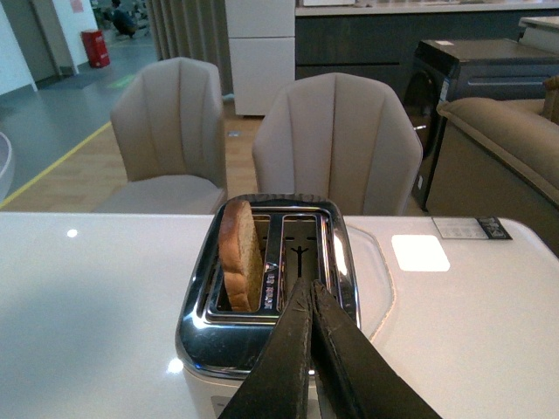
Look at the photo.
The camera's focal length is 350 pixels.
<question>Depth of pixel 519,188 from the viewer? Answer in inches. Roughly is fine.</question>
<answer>About 48 in.</answer>
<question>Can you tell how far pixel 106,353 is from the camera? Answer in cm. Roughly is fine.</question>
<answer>It's about 48 cm away.</answer>
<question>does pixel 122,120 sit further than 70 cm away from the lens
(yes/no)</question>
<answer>Yes.</answer>
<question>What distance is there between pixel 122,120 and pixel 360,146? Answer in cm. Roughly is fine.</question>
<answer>Around 94 cm, point to point.</answer>
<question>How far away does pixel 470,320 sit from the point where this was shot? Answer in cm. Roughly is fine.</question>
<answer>The depth is 52 cm.</answer>
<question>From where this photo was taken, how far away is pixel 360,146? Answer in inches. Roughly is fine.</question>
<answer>Pixel 360,146 sits about 43 in away.</answer>
